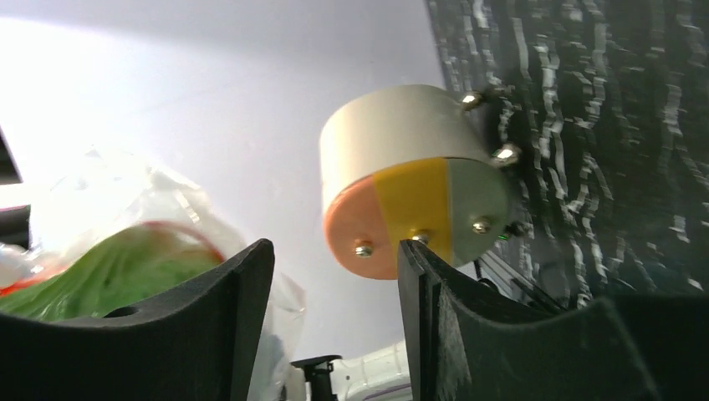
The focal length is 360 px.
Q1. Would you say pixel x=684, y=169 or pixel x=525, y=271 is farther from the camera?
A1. Pixel x=525, y=271

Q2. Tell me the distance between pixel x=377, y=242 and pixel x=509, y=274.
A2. Approx. 26.2 cm

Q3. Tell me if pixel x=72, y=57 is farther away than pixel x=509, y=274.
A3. Yes

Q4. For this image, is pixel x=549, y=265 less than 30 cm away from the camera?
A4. No

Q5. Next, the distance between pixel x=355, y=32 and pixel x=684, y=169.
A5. Approx. 64.2 cm

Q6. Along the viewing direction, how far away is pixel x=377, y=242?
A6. Approx. 46.7 cm

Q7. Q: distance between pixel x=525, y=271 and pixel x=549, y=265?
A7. Approx. 9.4 cm

